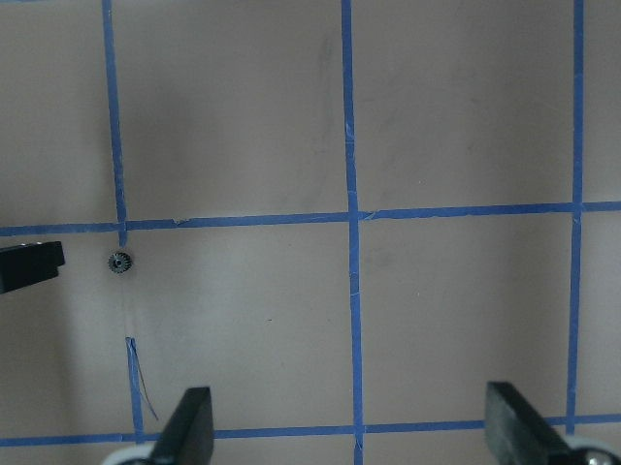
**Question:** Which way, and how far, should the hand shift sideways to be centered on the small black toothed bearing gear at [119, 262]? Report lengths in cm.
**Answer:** left by 22.1cm

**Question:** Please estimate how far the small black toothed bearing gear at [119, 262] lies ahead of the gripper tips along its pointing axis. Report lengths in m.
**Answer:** 0.321m

